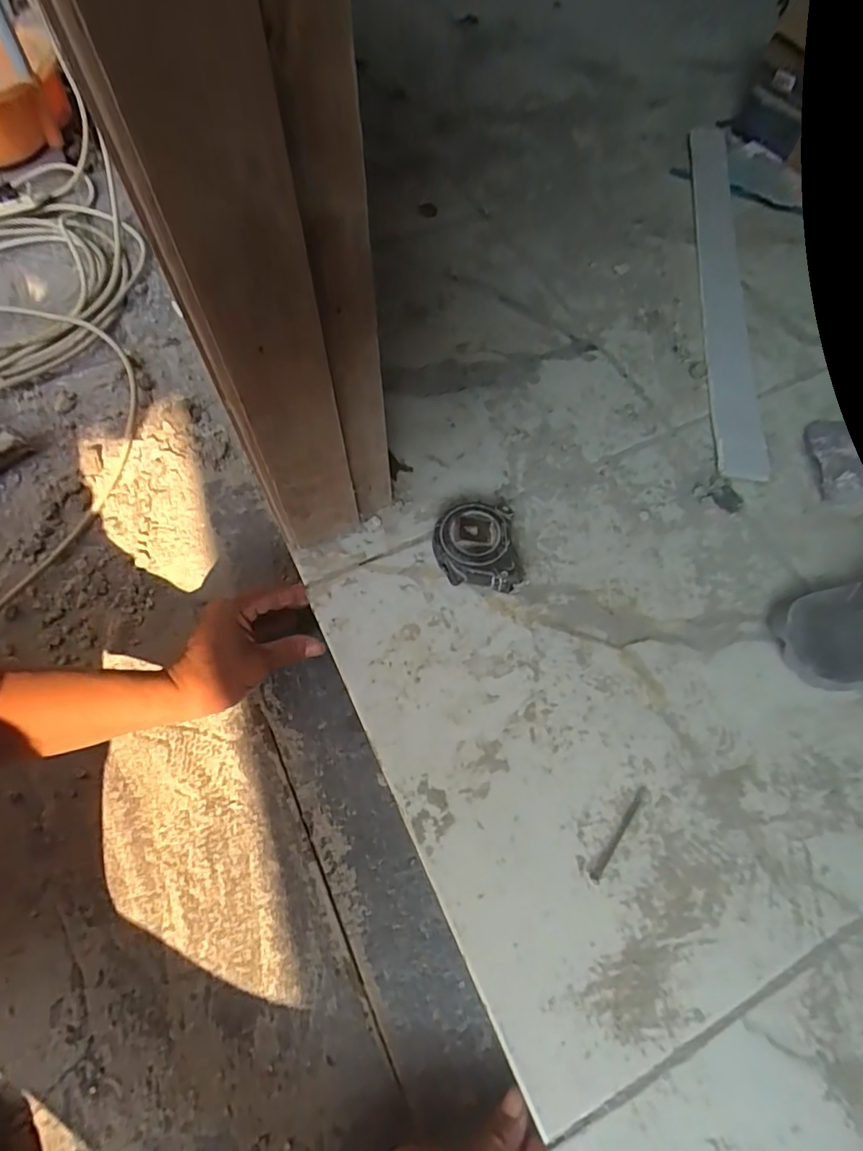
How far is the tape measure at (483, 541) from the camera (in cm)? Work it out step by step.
Edges: (478, 500), (478, 587)
True span: about 7.6 cm
Apparent span = 587 - 500 = 87 px
Focal length: about 530 px
Distance from the camera = focal length * true span / apparent span = 530 * 7.6 / 87 = 46.3 cm
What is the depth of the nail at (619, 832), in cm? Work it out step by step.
Edges: (641, 787), (590, 880)
True span: about 7.6 cm
Apparent span = sqrt((641 - 590)^2 + (880 - 787)^2) = 106 px
Distance from the camera = focal length * true span / apparent span = 530 * 7.6 / 106 = 38.0 cm
